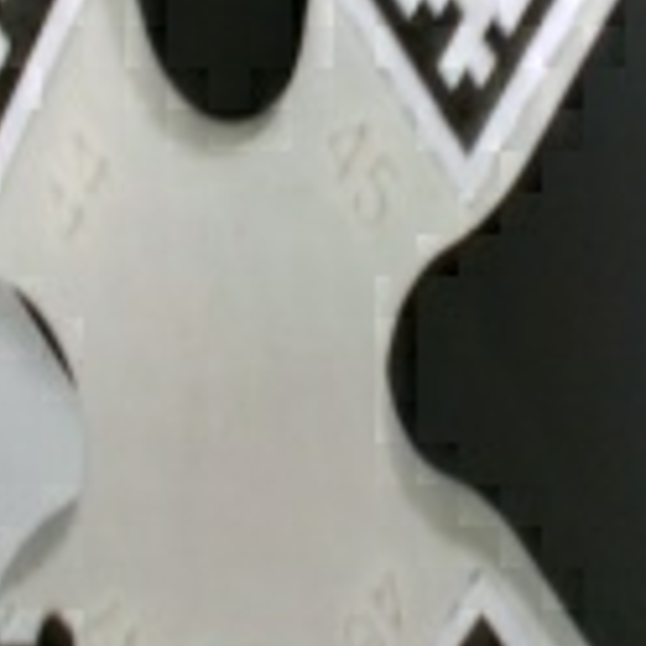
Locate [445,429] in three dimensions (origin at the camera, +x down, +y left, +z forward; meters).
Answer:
(0.011, -0.023, 0.154)

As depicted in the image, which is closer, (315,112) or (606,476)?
(315,112)

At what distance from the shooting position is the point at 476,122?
4.07 inches

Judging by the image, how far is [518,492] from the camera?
15.6cm

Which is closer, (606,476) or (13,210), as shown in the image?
(13,210)

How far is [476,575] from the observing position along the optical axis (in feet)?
0.372

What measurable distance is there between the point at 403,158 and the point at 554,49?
21 mm

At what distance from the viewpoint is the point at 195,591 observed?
11.7 cm

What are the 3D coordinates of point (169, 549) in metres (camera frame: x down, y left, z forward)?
(0.017, 0.021, 0.116)

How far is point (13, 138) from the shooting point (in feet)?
0.353

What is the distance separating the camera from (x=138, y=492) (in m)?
0.115

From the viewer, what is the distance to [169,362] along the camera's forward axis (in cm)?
11.1

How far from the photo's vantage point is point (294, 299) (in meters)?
0.109

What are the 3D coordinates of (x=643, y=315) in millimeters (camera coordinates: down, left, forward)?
(-1, -59, 148)

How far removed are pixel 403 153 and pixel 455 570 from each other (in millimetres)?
34

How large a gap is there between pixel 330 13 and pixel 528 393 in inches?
2.71

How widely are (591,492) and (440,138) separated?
0.070 meters

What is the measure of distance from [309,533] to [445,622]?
20 millimetres

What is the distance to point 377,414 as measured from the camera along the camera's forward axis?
0.110m

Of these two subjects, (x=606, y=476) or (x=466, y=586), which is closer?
(x=466, y=586)

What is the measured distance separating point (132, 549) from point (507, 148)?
59mm
